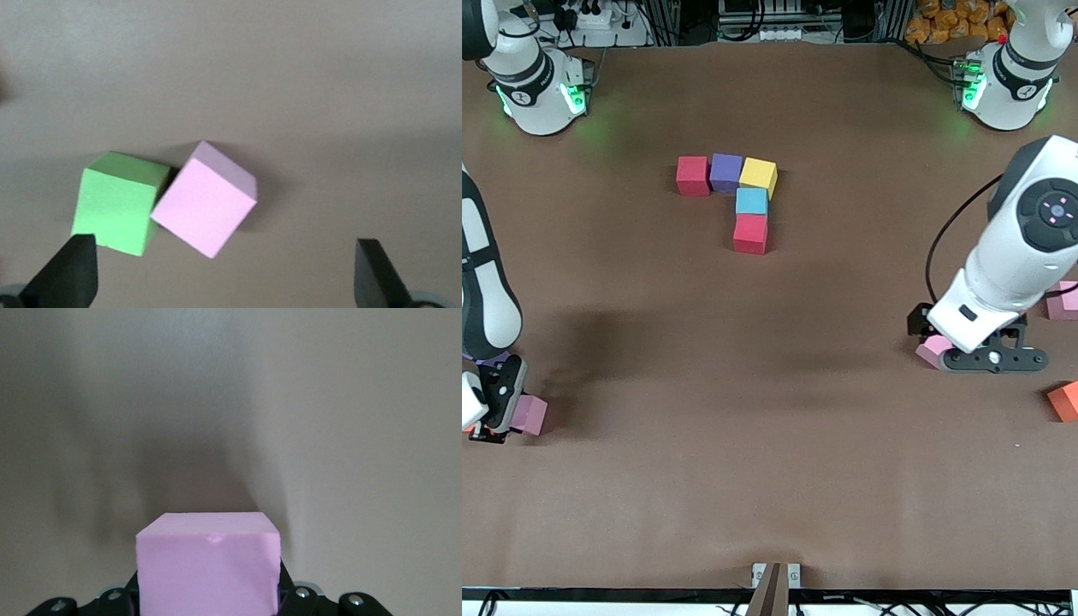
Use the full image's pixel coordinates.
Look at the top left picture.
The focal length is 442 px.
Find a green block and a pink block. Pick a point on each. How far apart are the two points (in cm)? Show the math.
Green block: at (120, 201), depth ≈ 34.7 cm
Pink block: at (206, 198), depth ≈ 34.1 cm
Gap across the image ≈ 6.8 cm
Depth gap = 34.7 - 34.1 = 0.6 cm
Straight-line distance = √(gap across the image² + depth gap²) = √(6.8² + 0.6²) = 6.8 cm
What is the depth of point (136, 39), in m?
0.392
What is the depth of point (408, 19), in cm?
38.3
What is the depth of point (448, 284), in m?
0.410
